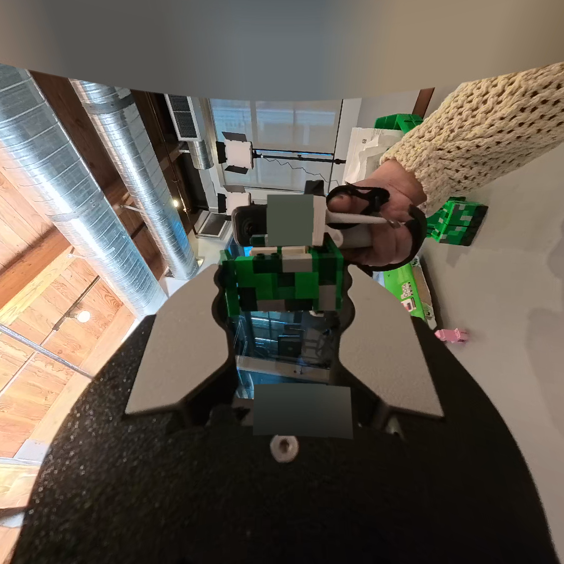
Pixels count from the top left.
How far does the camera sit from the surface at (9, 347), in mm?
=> approximately 2022 mm
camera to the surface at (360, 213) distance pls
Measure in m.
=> approximately 0.19 m
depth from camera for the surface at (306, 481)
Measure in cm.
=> approximately 4 cm
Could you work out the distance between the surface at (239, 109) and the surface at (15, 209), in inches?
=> approximately 123 in
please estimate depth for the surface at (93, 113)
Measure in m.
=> approximately 1.92 m
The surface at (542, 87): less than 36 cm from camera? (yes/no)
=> yes
